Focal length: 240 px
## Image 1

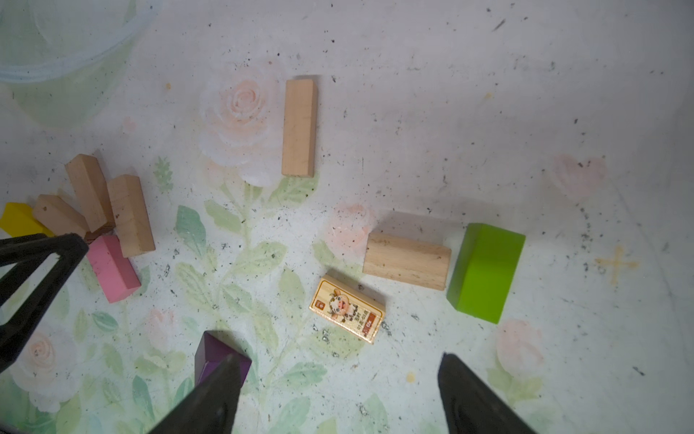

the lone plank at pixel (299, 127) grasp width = 2.8 cm
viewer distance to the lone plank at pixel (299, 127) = 20.6 cm
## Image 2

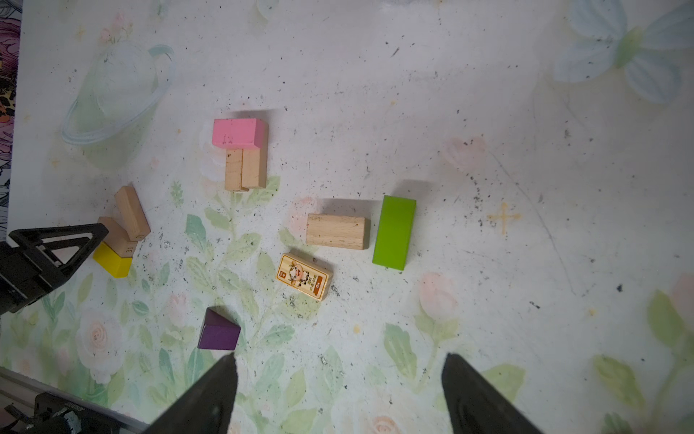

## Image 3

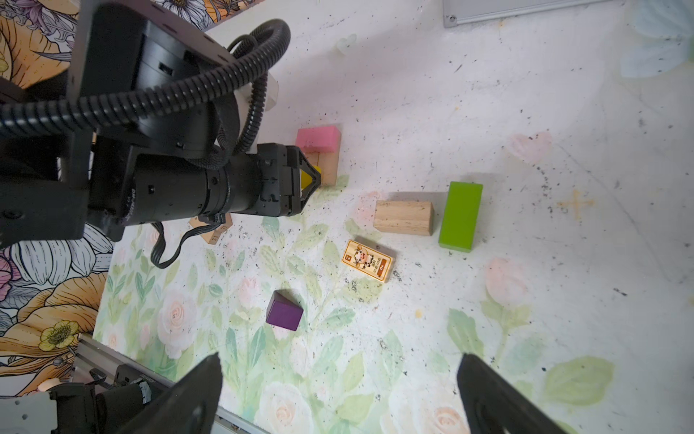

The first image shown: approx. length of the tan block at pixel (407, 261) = 5.9 cm
